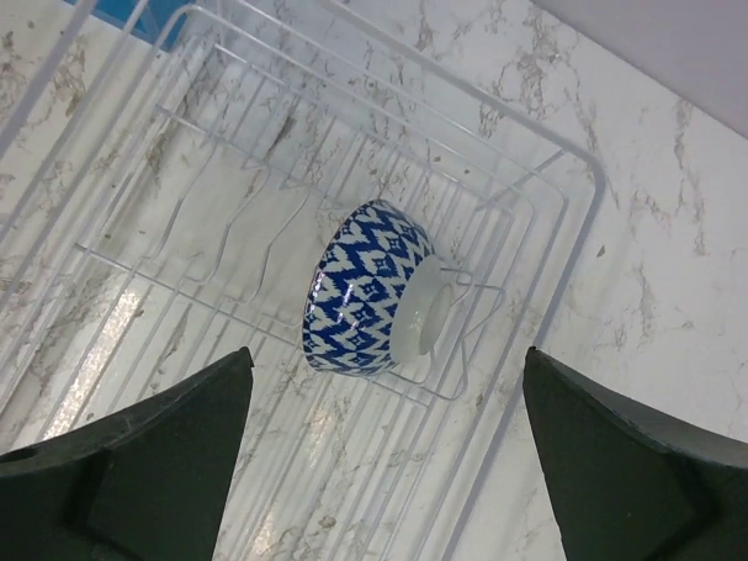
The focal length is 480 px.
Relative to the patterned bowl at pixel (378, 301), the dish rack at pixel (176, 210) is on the left in the image.
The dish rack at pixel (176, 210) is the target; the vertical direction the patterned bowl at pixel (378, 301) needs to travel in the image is up.
